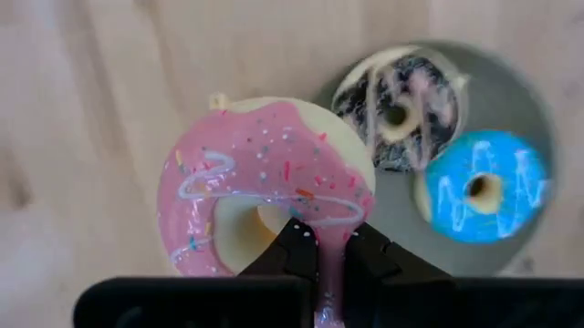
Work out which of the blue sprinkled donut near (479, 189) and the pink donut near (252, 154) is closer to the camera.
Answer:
the pink donut
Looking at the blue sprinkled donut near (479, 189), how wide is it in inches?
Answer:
3.3 in
